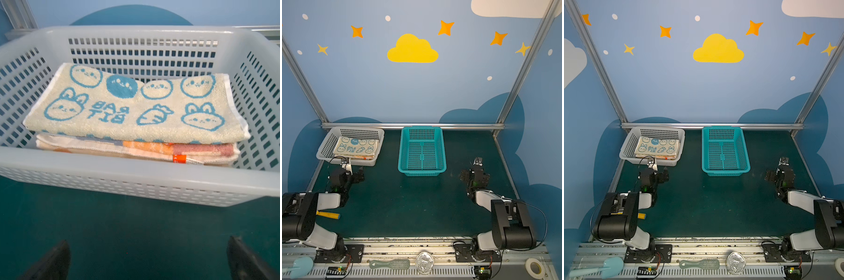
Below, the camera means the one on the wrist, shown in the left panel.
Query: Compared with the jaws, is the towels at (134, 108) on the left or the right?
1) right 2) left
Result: 2
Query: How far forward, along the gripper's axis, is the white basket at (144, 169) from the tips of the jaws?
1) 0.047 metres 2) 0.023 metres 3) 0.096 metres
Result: 2
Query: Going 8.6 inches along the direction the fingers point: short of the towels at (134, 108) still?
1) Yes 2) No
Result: 2
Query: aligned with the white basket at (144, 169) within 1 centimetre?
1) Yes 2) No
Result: 2
